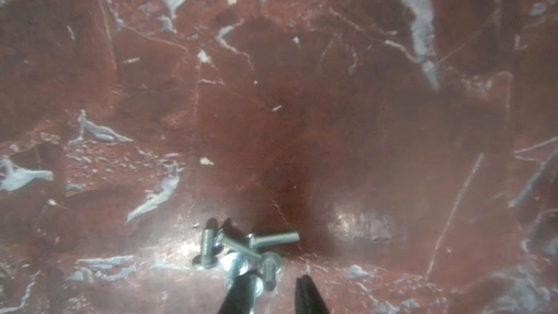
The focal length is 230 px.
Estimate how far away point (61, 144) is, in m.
0.100
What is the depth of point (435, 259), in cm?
10.9
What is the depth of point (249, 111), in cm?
9.6
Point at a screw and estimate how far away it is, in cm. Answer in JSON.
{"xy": [258, 242], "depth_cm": 10.4}
